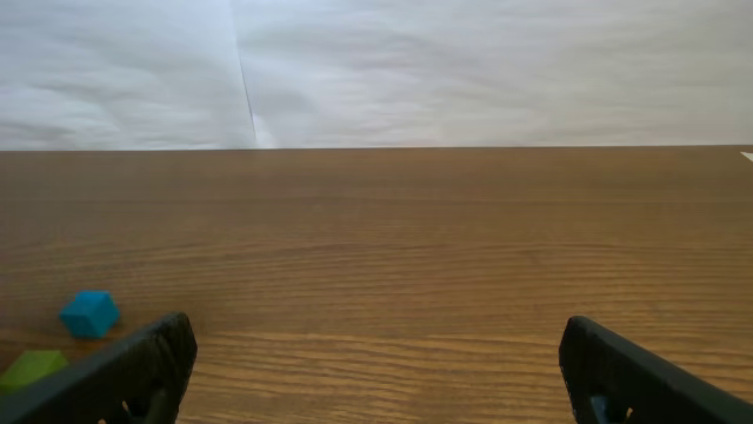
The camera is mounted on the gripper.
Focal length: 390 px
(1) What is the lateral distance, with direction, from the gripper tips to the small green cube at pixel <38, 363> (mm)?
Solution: That's 235mm left.
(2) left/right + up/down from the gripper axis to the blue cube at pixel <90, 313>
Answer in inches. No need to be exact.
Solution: Aligning the claw with the blue cube at pixel <90, 313> in the tool frame takes 9in left and 6in down.
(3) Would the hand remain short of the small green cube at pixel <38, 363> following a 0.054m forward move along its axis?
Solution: Yep.
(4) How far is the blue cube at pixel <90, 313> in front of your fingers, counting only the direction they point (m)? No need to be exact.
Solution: About 0.16m.
